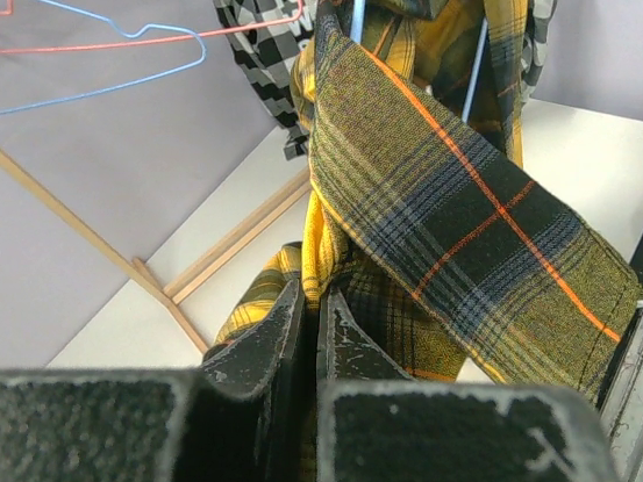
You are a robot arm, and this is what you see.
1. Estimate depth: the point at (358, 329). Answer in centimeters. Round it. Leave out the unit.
10
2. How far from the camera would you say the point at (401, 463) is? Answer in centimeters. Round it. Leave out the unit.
3
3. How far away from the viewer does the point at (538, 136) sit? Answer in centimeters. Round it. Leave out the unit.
77
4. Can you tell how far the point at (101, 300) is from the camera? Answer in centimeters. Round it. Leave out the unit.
81
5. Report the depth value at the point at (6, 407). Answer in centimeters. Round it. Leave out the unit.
3
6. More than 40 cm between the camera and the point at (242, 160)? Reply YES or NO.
YES.
